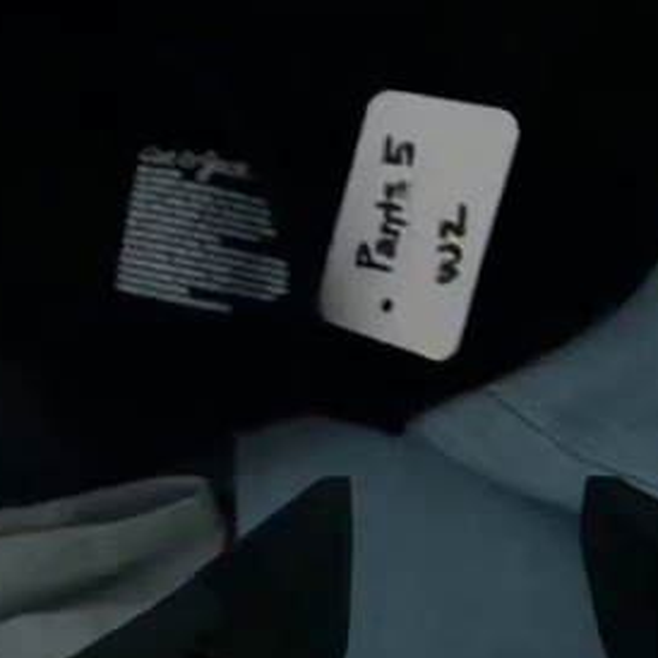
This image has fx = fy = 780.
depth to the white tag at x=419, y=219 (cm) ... 15.9
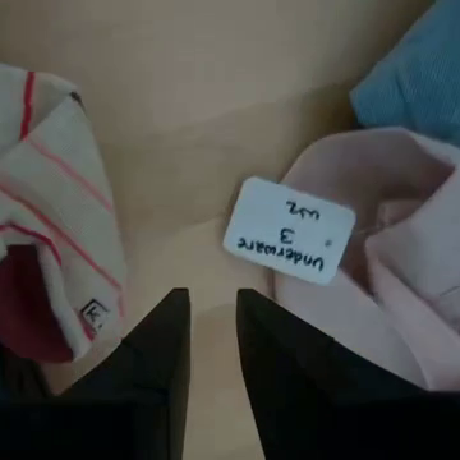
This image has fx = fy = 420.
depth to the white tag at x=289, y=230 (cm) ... 17.7
